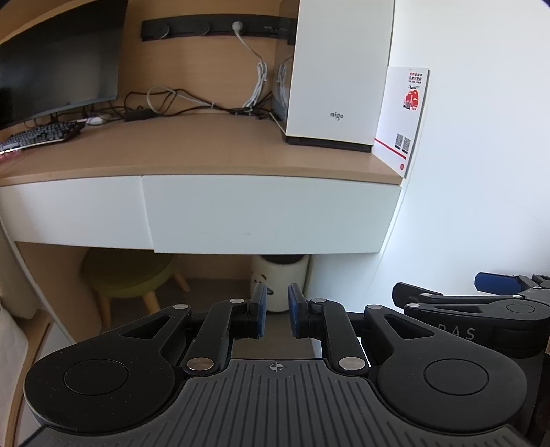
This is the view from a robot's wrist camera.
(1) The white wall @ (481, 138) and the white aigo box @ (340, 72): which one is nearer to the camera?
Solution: The white wall
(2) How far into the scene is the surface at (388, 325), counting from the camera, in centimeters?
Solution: 7.7 cm
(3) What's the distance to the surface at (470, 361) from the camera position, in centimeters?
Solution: 5.0 cm
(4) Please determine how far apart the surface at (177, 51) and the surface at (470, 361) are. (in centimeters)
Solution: 99.5 cm
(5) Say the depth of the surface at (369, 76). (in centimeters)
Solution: 45.7 cm
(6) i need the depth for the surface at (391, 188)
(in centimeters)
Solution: 45.8 cm
